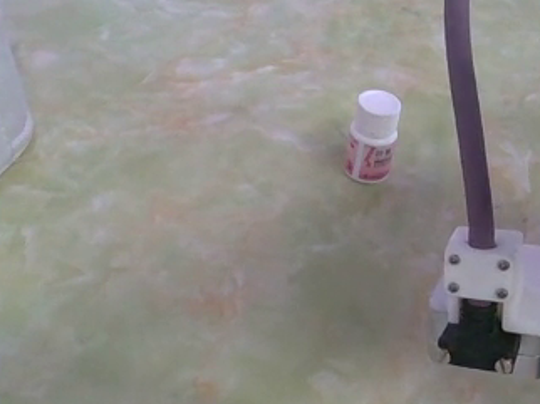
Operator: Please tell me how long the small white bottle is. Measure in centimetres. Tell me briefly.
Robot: close to 5.4 centimetres
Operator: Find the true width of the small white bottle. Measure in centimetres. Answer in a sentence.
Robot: That'd be about 2.9 centimetres.
